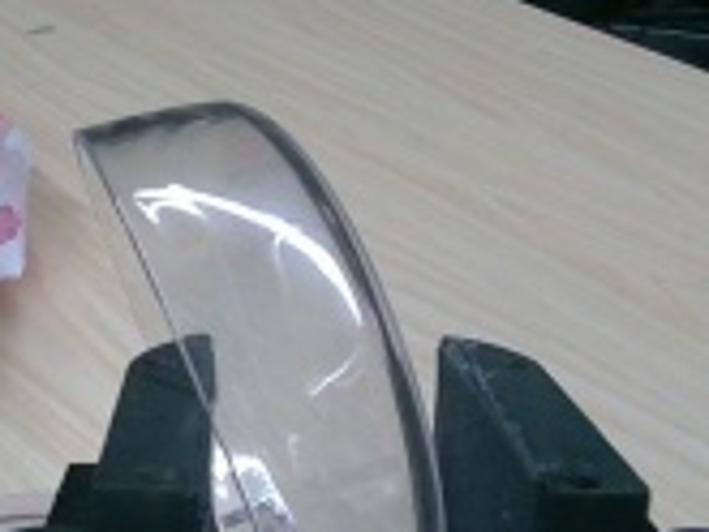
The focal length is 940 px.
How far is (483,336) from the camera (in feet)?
1.138

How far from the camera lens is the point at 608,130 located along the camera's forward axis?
0.462 meters

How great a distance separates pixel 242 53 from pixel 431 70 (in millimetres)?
99

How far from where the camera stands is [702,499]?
0.297 meters

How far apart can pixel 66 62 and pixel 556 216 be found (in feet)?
0.860

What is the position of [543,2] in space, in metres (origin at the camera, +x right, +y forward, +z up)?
(0.335, 1.801, 0.475)

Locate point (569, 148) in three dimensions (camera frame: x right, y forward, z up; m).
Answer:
(0.096, 0.449, 0.053)

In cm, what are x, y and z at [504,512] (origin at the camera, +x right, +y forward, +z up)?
(1.3, 8.2, -2.2)

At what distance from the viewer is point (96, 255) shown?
36.8 cm

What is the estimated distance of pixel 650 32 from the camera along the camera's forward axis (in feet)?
6.165

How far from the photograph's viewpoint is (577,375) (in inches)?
13.18

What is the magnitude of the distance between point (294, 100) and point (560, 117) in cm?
12.8

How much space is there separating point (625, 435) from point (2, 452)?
204mm

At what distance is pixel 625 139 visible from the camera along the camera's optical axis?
18.05 inches

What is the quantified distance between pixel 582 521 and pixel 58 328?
290 millimetres

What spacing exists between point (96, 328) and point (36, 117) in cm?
15.5

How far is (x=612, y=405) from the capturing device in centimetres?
32.5

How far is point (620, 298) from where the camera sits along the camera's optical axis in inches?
14.53
